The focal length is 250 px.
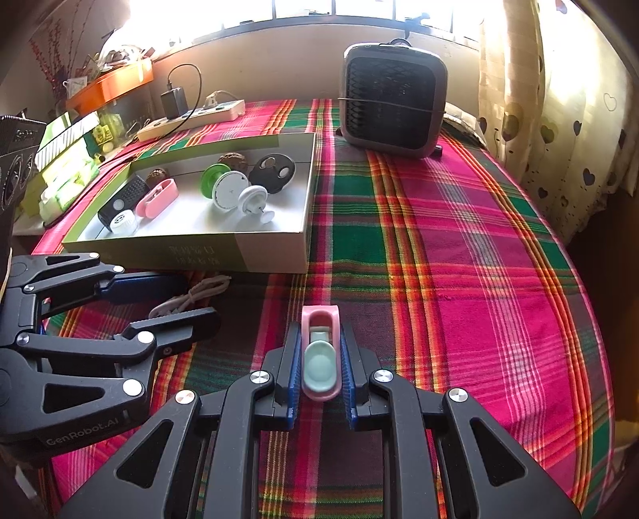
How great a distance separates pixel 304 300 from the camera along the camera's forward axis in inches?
5.60

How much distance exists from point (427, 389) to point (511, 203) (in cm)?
23.3

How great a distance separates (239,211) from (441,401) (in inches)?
7.43

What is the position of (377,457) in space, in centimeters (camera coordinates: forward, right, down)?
(8.7, 2.8, 8.8)

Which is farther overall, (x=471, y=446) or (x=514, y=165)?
(x=514, y=165)

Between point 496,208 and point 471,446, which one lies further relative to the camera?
point 496,208

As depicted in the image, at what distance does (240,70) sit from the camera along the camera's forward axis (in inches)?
17.47

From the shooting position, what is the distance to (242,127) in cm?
34.2

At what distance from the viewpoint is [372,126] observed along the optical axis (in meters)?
0.232

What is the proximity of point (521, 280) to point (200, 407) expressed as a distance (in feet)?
0.707

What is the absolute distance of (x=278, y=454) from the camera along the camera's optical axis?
0.089 m

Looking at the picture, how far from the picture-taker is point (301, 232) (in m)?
0.125

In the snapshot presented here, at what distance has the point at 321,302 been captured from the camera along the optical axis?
14.1 centimetres

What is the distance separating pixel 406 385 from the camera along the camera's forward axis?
0.073 m

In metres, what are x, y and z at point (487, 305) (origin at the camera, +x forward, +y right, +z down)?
(0.134, 0.112, 0.025)

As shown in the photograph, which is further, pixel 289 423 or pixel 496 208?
pixel 496 208

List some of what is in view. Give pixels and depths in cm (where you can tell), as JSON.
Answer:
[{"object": "grey fan heater", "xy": [393, 100], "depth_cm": 20.1}, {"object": "white coiled cable", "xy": [191, 297]}, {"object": "plugged charger", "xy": [174, 103], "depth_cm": 35.7}, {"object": "pink clip", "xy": [157, 197], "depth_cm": 19.3}]
